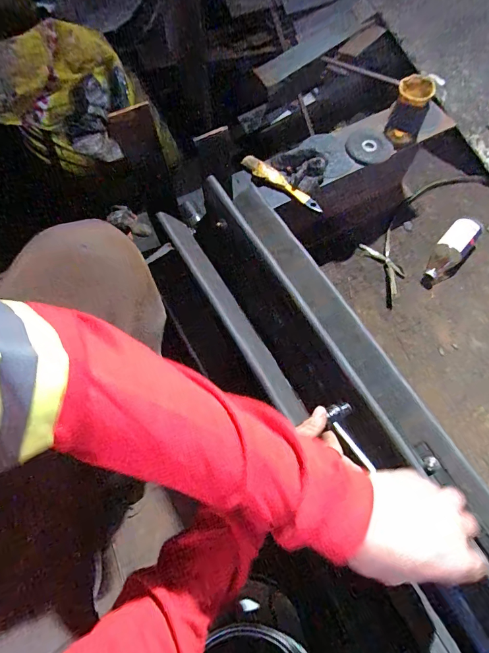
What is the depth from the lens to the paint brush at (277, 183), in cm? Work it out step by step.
Edges: (240, 162), (322, 210)
Actual size across the line of sight ≈ 16.9 cm
Size in pixels = √((322 - 240)² + (210 - 162)²) = 95 px
Focal length ≈ 370 px
Depth = focal length × actual size / size in pixels = 370 × 16.9 / 95 = 65.8 cm
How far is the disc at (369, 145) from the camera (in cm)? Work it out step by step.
Edges: (344, 147), (393, 148)
Actual size across the line of sight ≈ 9.2 cm
Size in pixels = √((393 - 344)² + (148 - 147)²) = 49 px
Depth = focal length × actual size / size in pixels = 370 × 9.2 / 49 = 69.5 cm
